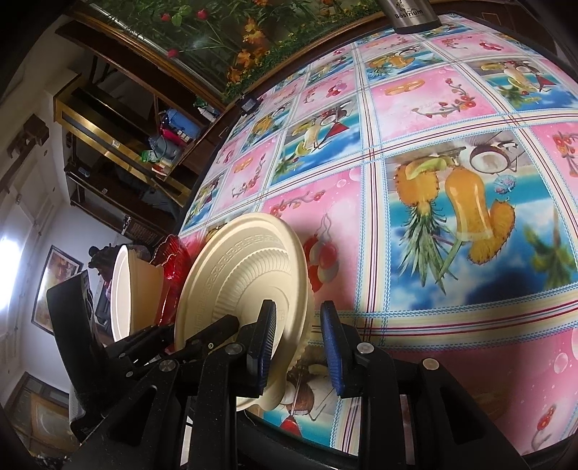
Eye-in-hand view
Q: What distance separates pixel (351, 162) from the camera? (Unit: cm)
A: About 19.1 cm
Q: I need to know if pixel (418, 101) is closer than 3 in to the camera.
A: No
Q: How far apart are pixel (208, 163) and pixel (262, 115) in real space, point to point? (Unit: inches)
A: About 8.6 in
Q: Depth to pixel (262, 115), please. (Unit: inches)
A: About 18.5 in
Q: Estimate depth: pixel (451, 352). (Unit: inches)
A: About 3.2 in
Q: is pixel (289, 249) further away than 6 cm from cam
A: Yes
